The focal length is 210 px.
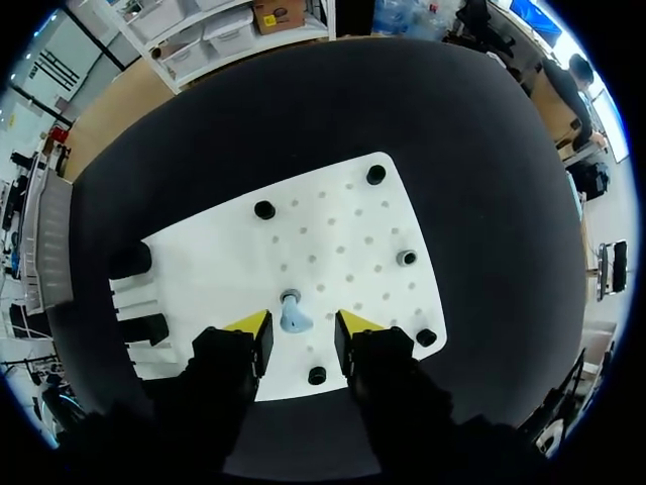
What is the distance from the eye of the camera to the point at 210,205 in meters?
0.158

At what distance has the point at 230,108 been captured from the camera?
0.562ft

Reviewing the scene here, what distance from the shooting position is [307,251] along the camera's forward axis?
14.0cm

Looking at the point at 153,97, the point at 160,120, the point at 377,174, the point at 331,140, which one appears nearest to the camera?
the point at 377,174

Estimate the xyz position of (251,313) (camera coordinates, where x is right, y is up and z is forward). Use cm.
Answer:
(-4.1, -5.4, 13.7)

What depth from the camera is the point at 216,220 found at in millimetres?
148

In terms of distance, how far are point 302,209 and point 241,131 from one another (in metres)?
0.094

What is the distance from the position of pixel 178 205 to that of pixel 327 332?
16.0 centimetres

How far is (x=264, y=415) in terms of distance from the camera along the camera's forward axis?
130mm

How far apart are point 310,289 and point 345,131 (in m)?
0.124

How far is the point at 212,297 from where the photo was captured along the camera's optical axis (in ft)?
0.461

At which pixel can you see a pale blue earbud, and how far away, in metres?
(295, 317), 0.104 metres

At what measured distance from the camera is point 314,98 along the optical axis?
16.4 cm

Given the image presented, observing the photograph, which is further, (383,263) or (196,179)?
(196,179)

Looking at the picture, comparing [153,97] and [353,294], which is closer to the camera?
[353,294]

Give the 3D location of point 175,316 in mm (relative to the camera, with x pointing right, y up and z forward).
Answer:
(-111, -66, 140)

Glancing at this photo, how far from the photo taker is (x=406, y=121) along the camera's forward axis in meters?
0.155

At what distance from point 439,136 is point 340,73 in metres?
0.114
